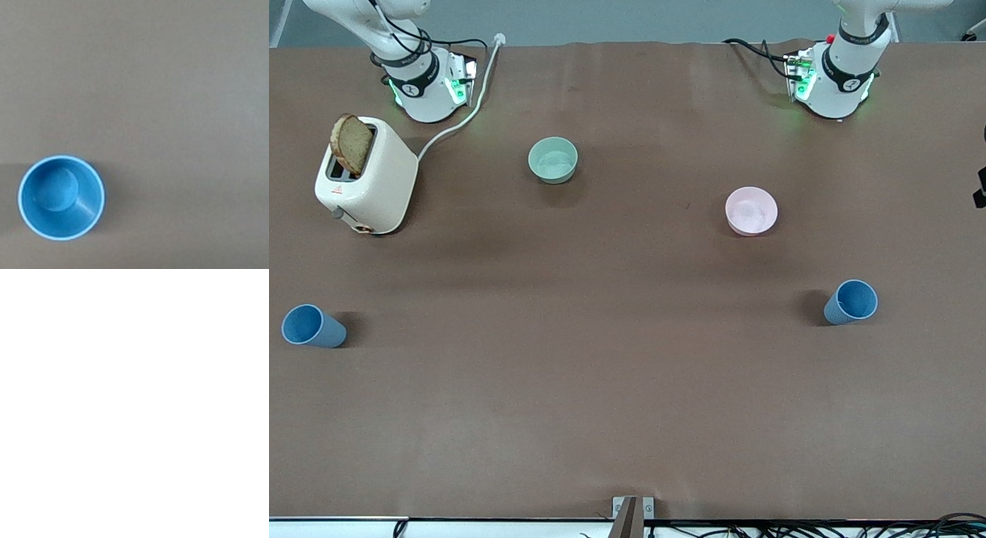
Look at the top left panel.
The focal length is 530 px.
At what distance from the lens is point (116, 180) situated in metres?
0.627

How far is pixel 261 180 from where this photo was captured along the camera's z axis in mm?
664

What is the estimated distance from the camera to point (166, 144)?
640 millimetres

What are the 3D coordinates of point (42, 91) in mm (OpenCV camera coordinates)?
(-106, -49, 611)

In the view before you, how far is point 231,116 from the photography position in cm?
65.7

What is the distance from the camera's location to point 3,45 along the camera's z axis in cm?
60.2

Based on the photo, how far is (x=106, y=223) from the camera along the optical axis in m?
0.624

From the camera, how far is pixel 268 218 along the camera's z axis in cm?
66.5

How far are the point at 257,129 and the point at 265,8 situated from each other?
0.450 feet

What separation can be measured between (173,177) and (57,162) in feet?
0.471

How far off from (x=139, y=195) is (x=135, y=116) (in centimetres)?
9.2

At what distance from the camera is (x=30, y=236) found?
604 mm

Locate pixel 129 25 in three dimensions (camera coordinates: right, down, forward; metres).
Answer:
(-0.008, -0.122, 0.633)

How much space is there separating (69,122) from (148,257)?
18.5 centimetres

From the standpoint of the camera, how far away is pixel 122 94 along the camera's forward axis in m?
0.630

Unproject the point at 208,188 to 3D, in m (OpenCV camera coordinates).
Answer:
(0.084, 0.065, 0.650)

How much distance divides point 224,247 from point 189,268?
0.157 ft

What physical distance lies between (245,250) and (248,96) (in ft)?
0.595
